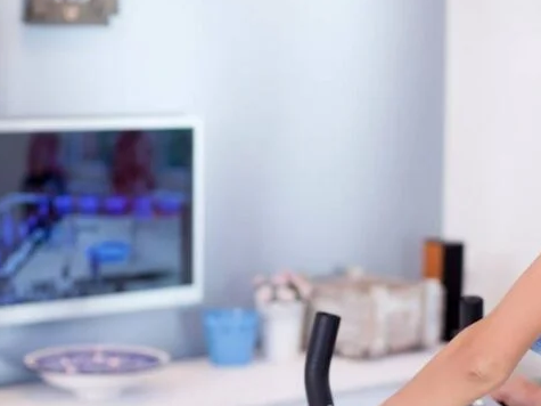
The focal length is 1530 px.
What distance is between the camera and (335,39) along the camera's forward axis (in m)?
4.07

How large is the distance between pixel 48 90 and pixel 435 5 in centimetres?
133

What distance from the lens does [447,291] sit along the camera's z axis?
409cm

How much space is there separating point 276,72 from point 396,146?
503mm

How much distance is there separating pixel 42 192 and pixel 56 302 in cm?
25

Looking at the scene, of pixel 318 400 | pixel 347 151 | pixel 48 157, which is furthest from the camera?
pixel 347 151

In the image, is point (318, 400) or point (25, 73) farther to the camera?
point (25, 73)

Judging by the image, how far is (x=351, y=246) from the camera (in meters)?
4.17

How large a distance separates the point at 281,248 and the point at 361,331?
0.37 m

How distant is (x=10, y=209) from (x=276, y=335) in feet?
2.42

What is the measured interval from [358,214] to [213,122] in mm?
584

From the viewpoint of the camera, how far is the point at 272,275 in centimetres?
395

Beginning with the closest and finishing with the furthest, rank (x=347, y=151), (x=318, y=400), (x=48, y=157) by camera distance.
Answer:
1. (x=318, y=400)
2. (x=48, y=157)
3. (x=347, y=151)

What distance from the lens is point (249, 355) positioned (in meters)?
3.67

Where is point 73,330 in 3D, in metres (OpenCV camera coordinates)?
(-0.46, 0.30, 3.58)

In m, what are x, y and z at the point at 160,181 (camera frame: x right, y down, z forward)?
(-0.26, -0.05, 3.63)

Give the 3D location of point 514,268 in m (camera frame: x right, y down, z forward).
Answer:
(0.69, 0.18, 4.27)

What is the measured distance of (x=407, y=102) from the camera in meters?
4.28

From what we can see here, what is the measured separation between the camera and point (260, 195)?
393cm

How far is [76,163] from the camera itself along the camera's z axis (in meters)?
3.47

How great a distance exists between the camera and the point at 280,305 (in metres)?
3.73

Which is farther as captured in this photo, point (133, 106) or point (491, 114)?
point (491, 114)
